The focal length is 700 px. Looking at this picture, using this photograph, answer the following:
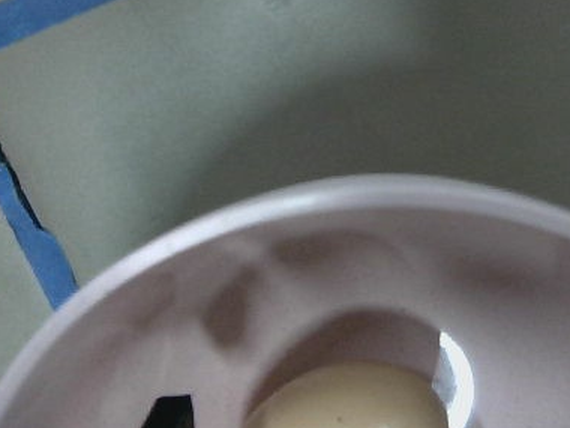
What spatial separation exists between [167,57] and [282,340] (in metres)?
0.075

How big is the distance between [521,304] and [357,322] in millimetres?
40

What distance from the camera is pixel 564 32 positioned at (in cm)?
15.5

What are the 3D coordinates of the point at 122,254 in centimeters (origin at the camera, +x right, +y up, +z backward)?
(-4.2, -1.0, -18.6)

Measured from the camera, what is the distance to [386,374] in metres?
0.160

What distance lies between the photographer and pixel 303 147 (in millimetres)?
171

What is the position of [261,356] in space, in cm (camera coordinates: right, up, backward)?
(-0.6, -3.6, -18.0)

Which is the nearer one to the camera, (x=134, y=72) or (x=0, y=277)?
(x=134, y=72)

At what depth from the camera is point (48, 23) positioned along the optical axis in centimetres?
16.9

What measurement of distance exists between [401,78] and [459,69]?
0.014 metres

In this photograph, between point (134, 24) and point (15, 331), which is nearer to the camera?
point (134, 24)

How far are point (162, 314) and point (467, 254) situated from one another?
7.0 centimetres

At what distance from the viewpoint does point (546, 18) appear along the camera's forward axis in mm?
155

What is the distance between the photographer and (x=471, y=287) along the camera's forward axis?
0.166 meters

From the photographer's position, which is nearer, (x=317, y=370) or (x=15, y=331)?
(x=317, y=370)

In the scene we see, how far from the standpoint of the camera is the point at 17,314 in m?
0.194

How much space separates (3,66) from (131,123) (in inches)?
1.31

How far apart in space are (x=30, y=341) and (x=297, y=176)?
3.38 inches

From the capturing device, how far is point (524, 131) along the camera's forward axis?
16.3 cm

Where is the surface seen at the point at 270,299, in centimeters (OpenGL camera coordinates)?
(-0.3, -2.1, -17.3)

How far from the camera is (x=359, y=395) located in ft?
0.514
